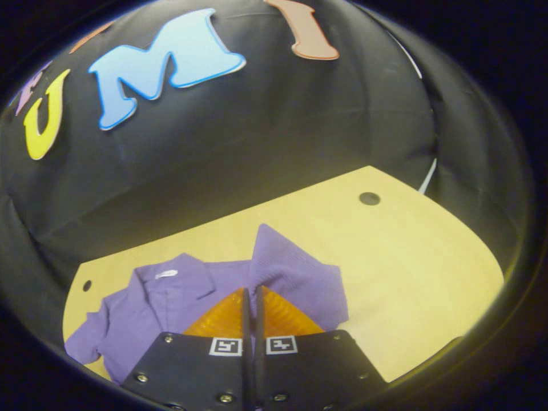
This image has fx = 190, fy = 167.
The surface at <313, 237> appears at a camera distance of 12.7 inches.
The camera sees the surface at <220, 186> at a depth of 16.0 inches.
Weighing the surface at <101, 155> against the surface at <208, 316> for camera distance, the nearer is the surface at <208, 316>.
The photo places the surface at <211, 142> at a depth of 13.8 inches.
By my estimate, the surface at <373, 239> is 11.4 inches from the camera.
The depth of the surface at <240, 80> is 11.8 inches.
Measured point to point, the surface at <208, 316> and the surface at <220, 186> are 13.9 inches apart.
